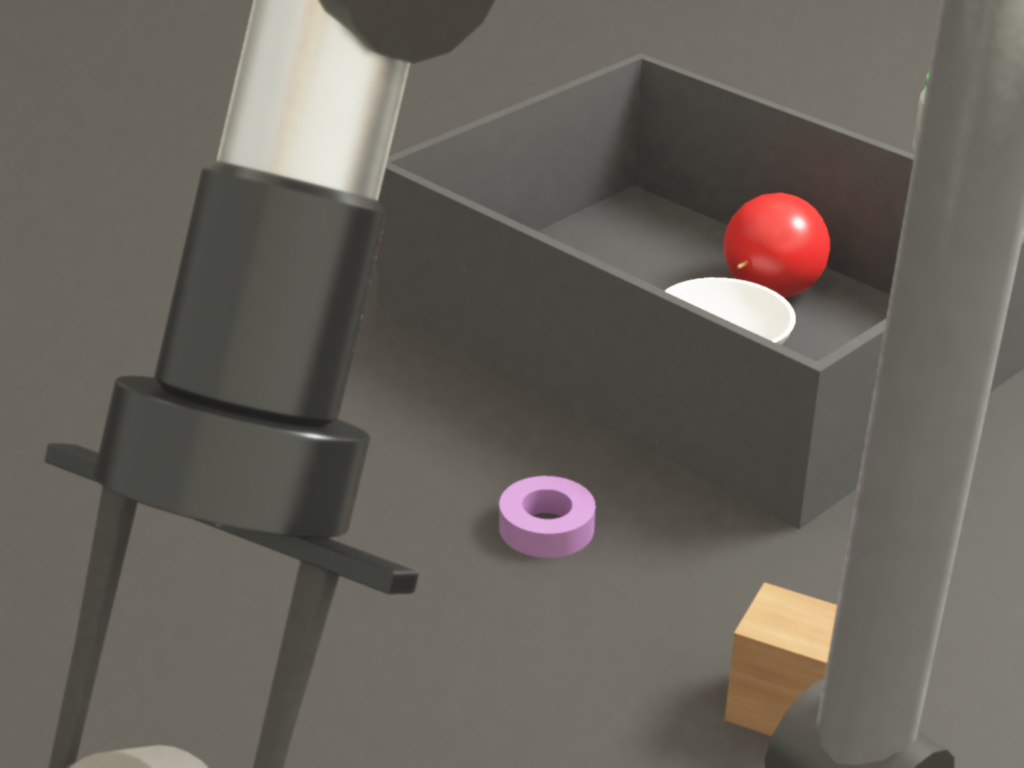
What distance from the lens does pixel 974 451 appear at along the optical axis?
2.280ft

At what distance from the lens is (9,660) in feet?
3.369

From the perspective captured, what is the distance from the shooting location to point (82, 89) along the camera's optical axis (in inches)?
67.12

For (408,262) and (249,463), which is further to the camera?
(408,262)

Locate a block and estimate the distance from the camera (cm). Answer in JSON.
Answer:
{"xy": [777, 656], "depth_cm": 95.6}

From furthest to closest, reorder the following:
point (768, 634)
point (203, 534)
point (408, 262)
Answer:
point (408, 262) > point (203, 534) > point (768, 634)

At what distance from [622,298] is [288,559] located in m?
0.277

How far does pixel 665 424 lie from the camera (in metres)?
1.195

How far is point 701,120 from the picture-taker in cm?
146.3

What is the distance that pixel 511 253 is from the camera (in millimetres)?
1239

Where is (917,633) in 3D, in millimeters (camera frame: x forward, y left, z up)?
(733, -167, -102)

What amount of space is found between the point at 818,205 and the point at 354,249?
0.991m

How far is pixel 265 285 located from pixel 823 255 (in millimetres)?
944

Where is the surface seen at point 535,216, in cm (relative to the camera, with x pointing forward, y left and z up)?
(146.3, -1.9, 13.7)

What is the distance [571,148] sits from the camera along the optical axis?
146.2 cm

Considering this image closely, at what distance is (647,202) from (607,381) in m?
0.340

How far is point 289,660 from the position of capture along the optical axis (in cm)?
46.5

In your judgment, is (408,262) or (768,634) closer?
(768,634)
